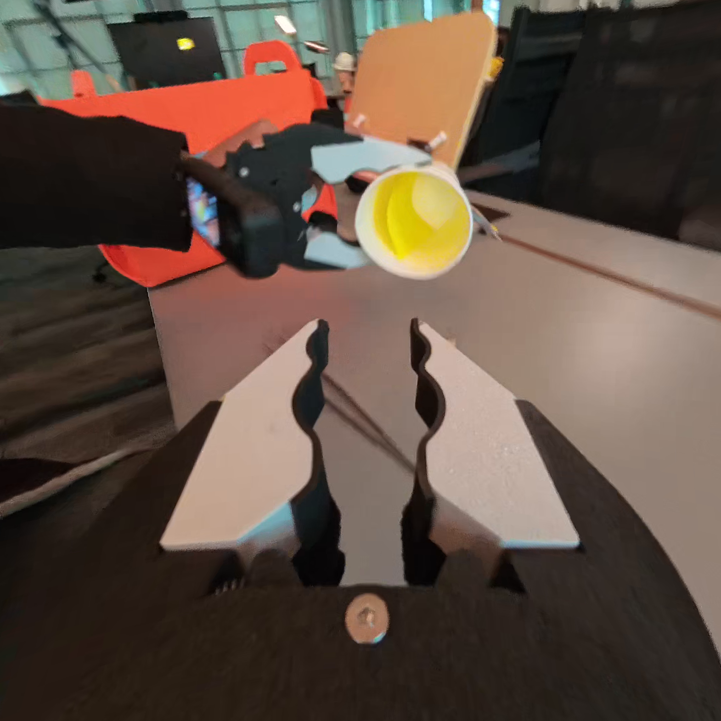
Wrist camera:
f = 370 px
Q1. What's the distance from my viewpoint to the point at x=454, y=218 in cm? Roughly is fine. Leave out the unit.
A1. 30

Q2. I'd like to know the distance between the point at x=458, y=21 and the point at x=146, y=358. (in cm) Roughly is fine. Leave out the unit.
A2. 174

Q3. Depth-wise, the point at x=712, y=410 or the point at x=652, y=293: which comes first?
A3. point at x=712, y=410

Q4. how much deeper in the frame is the point at x=619, y=99 than the point at x=585, y=505
(in cm) Roughly is fine. Leave out the unit.
A4. 78

